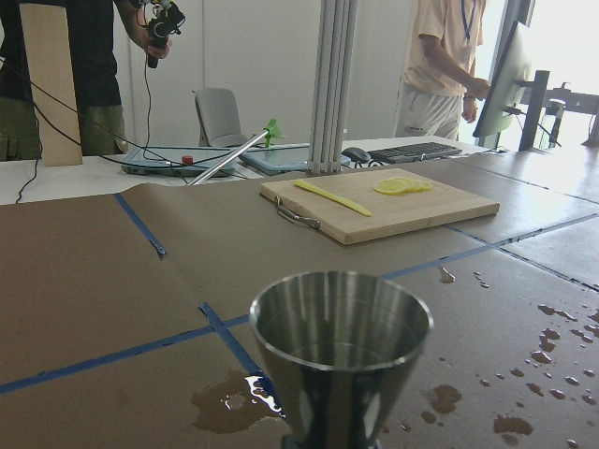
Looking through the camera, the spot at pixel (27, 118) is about 1.377 m away.
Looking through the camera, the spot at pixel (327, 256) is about 0.526 m away.
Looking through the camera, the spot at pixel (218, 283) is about 0.448 m away.
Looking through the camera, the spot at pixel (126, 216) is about 0.599 m away.
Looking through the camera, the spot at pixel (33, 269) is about 0.448 m away.
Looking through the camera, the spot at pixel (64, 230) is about 0.542 m away.
